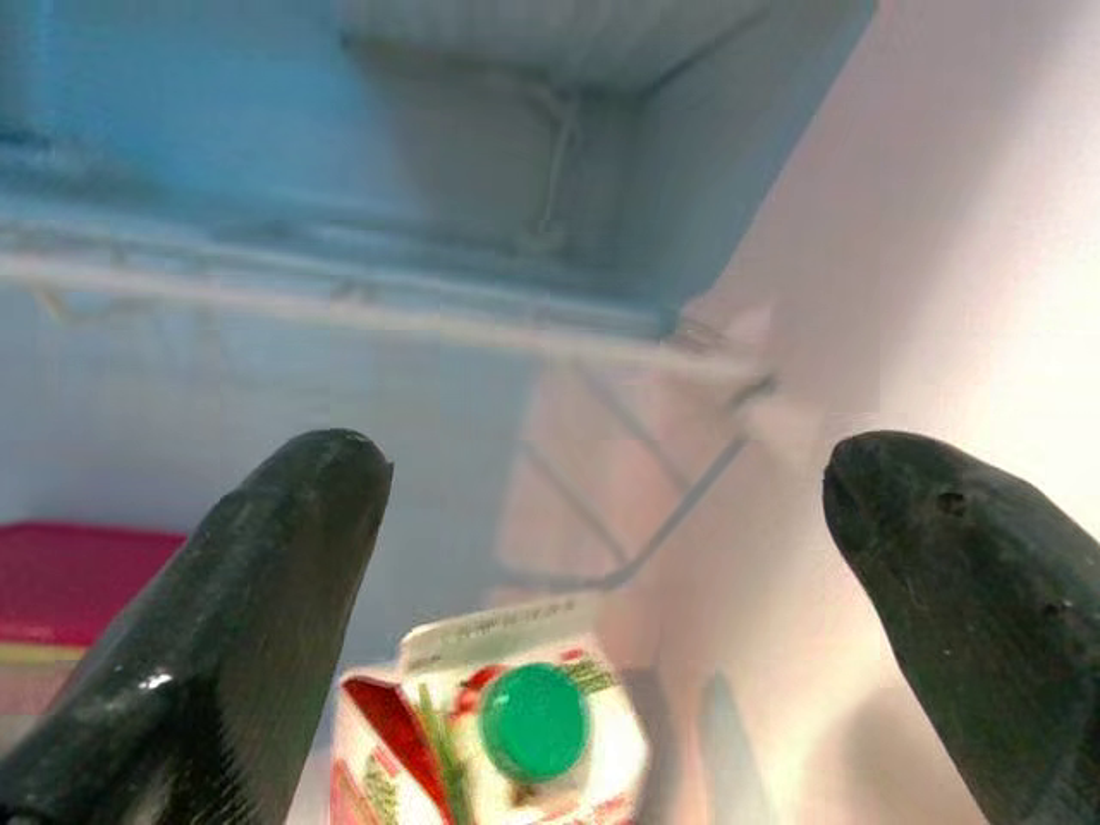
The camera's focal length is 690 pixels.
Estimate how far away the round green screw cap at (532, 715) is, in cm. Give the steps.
Actual size ≈ 2.8 cm
Edge pixels: (523, 666), (545, 780)
Apparent size = √((545 − 523)² + (780 − 666)²) = 116 px
Depth = focal length × actual size ÷ apparent size = 690 × 2.8 ÷ 116 = 16.7 cm
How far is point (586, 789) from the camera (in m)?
0.18
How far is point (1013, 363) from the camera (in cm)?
11.3
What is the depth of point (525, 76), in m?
0.39
